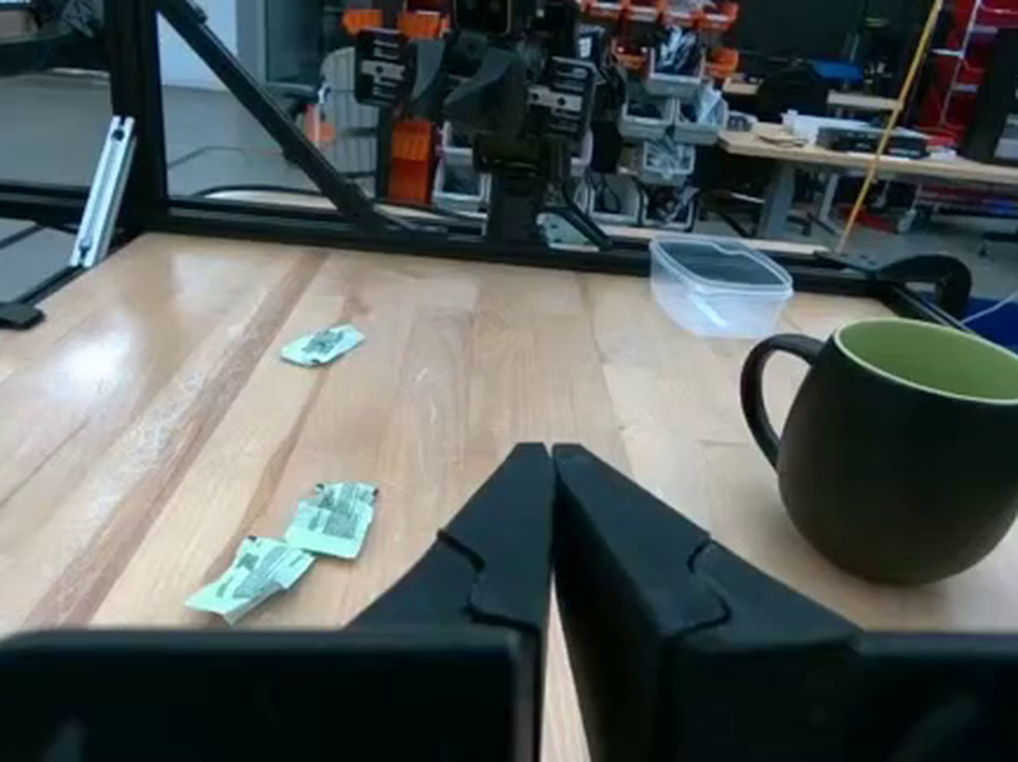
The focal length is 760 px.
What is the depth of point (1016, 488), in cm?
31.4
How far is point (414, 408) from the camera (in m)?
0.47
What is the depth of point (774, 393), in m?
0.53
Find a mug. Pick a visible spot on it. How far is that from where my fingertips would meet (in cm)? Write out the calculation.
Where the fingertips would meet: at (544, 472), depth: about 10.9 cm
Mug: at (903, 452), depth: about 31.3 cm
Ahead = object depth - fingertip depth = 31.3 - 10.9 = 20.4 cm
Right of the fingertips: about 16.8 cm
Down from the fingertips: about 2.7 cm
Distance = sqrt(ahead^2 + right^2 + down^2) = sqrt(20.4^2 + 16.8^2 + 2.7^2) = 26.6 cm
